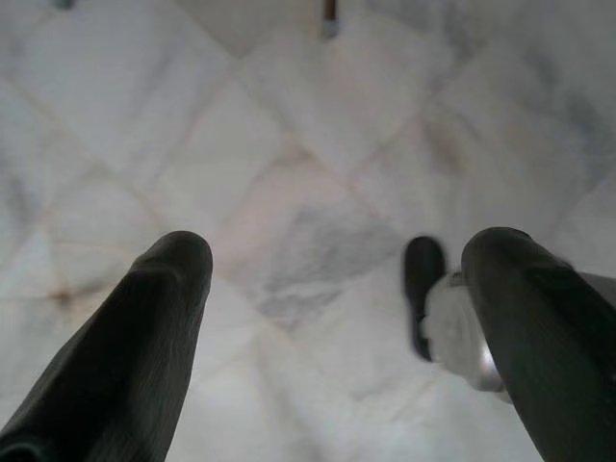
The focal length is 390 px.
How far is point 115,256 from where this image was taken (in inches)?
25.33

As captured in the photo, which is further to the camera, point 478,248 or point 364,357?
point 364,357

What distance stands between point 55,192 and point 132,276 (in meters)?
0.703

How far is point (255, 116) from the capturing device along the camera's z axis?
24.69 inches

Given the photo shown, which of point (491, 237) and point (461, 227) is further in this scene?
point (461, 227)

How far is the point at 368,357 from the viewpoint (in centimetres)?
61.3

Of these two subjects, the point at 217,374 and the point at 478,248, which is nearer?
the point at 478,248

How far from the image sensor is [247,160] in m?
0.628

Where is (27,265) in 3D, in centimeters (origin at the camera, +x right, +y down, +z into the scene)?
(-47.6, 5.7, 65.3)

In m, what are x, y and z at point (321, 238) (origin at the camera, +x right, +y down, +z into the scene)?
(0.017, 0.011, 0.621)

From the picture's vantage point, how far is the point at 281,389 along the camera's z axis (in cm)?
62.2

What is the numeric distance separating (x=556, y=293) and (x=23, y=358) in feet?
2.663

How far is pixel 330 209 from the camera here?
0.620 m

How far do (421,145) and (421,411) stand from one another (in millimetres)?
412

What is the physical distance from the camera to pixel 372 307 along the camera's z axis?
2.016ft

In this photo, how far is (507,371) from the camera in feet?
0.267

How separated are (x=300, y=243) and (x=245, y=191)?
12.2cm

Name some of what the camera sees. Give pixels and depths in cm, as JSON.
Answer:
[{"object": "pale marble floor", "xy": [290, 144], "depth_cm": 62.3}]
